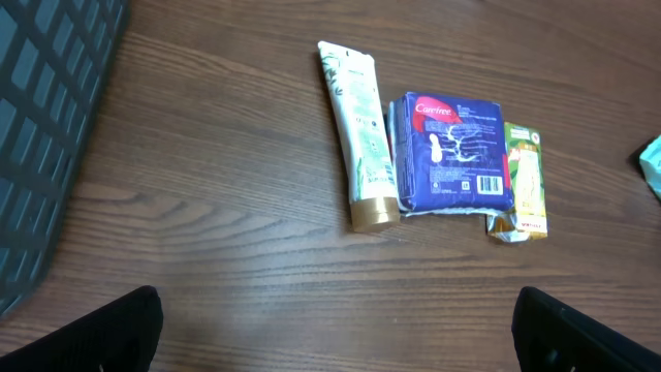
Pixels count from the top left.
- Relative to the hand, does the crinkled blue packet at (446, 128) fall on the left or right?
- Right.
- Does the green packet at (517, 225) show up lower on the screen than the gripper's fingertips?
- No.
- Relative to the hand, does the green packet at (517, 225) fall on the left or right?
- Right.
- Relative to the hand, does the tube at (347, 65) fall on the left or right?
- Right.
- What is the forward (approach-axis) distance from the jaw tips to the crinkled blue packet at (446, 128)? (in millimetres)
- ~269 millimetres.
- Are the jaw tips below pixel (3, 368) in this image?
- No.
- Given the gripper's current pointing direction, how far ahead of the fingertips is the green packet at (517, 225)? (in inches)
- ~9.5 inches.
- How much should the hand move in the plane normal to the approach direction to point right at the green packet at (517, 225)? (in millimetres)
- Right: 204 millimetres, then down: 128 millimetres.
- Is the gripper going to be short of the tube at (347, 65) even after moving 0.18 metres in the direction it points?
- Yes.
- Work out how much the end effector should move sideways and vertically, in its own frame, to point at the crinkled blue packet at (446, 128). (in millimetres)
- Right: 119 millimetres, then down: 26 millimetres.
